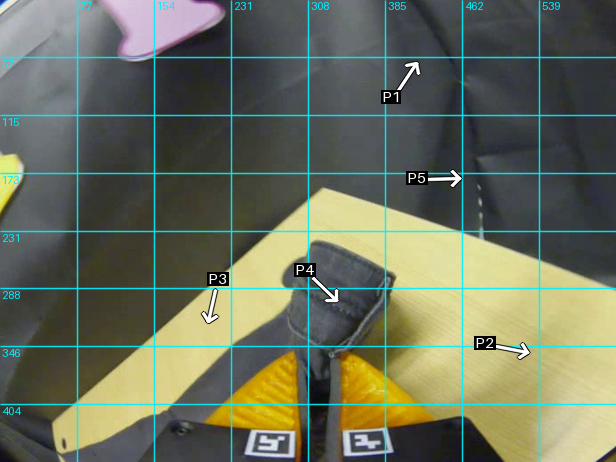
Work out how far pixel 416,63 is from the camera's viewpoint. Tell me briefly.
It's roughly 45.9 cm from the lens.
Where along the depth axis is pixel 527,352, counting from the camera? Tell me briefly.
14.3 cm.
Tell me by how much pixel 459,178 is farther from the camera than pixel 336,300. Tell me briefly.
Around 48.1 cm, I think.
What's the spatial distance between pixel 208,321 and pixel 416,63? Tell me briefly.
Close to 66.8 cm.
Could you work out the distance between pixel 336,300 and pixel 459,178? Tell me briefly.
Straight line: 62.4 cm.
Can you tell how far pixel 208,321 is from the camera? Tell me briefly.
41.1 cm, roughly.
